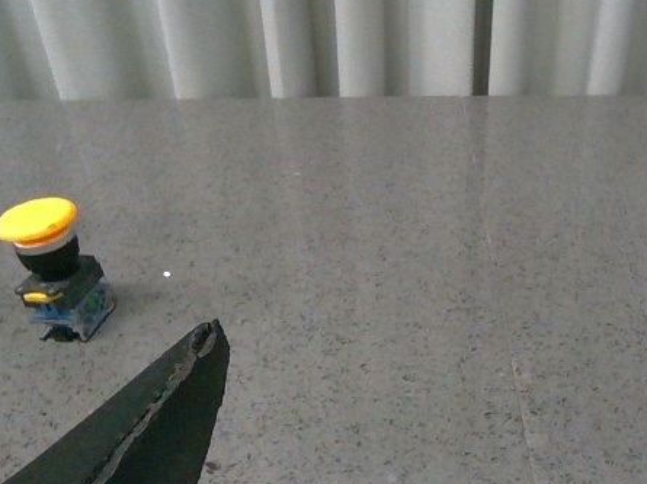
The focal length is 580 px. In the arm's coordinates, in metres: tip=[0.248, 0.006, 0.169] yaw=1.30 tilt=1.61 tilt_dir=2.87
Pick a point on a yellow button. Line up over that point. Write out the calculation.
Yellow button: pixel (35, 221)
Going straight down, the gripper lands: below the picture
Error right in the picture ≈ -0.200 m
Error up in the picture ≈ 0.182 m
Picture right, in the arm's axes = (cos(yaw), sin(yaw)) = (cos(1.30), sin(1.30)) = (0.267, 0.964)
Picture up, in the arm's axes = (-sin(yaw), cos(yaw)) = (-0.964, 0.267)
Move = error right · picture right + error up · picture up = -0.200 · (0.267, 0.964) + 0.182 · (-0.964, 0.267) = (-0.229, -0.144) m
Target = tip + move = (0.248, 0.006) + (-0.229, -0.144) = (0.019, -0.138) m
Length of the move = √((-0.229)² + (-0.144)²) = 0.271 m
Lined up before moving (within 0.02 m)? 0.271 ≥ 0.02, so no
